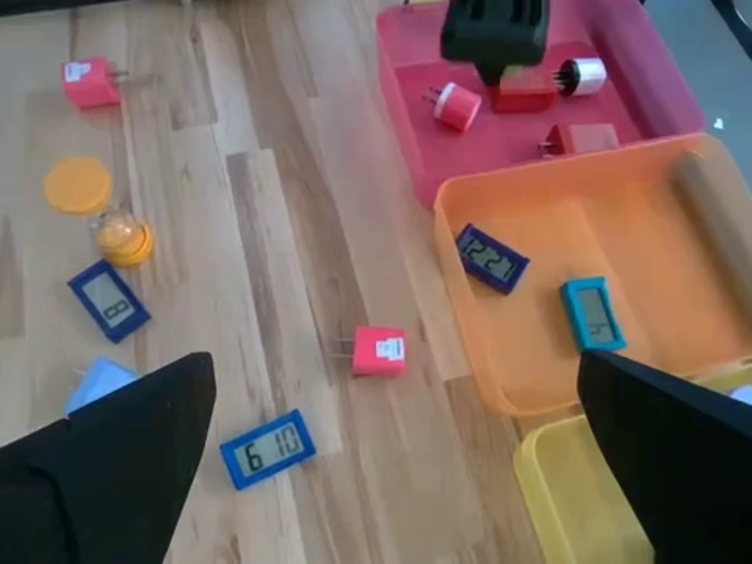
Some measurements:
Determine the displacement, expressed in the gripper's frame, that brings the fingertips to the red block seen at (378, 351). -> right by 0.1 inches, down by 4.9 inches, forward by 9.4 inches
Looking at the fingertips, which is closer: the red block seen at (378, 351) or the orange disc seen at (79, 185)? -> the red block
